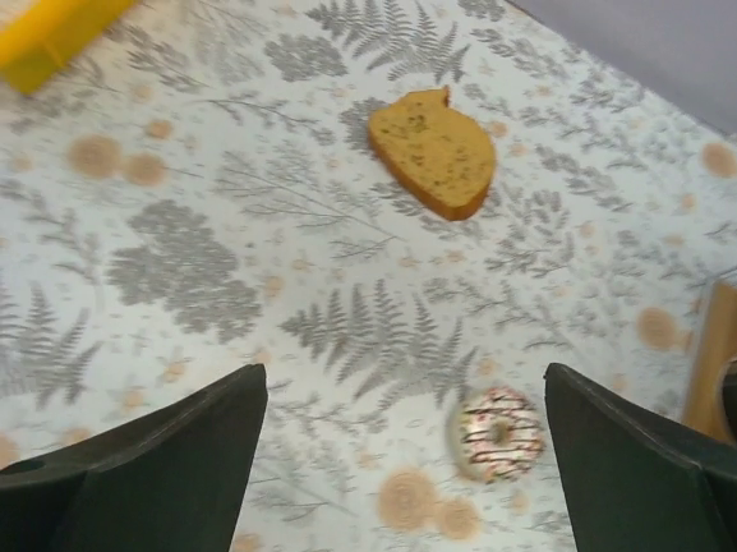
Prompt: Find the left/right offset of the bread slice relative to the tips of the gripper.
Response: Right by 0.023 metres

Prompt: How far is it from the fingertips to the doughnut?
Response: 0.241 metres

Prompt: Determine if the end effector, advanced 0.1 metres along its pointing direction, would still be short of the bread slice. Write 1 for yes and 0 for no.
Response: 1

